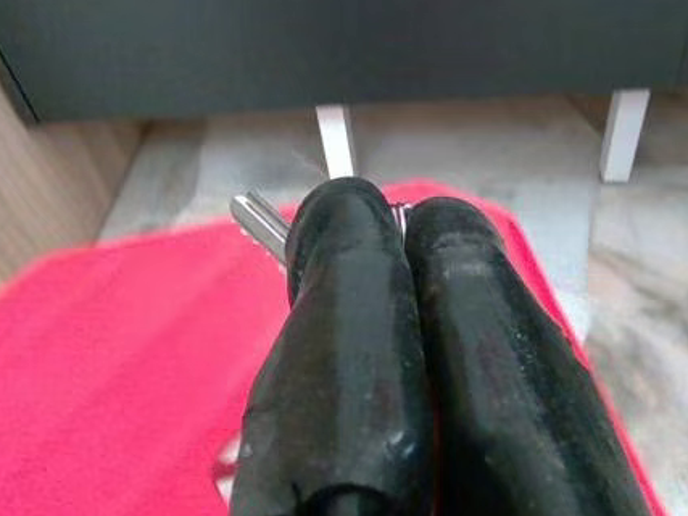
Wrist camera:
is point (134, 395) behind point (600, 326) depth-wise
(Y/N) N
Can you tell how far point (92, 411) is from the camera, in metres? about 0.297 metres
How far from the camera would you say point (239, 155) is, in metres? about 1.086 metres
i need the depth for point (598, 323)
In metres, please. about 0.766 metres
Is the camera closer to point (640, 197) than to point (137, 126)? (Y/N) Y
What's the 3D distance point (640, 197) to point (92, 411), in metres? about 0.805 metres
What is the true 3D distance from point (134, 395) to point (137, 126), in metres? about 0.887 metres
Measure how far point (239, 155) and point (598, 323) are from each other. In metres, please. about 0.629 metres
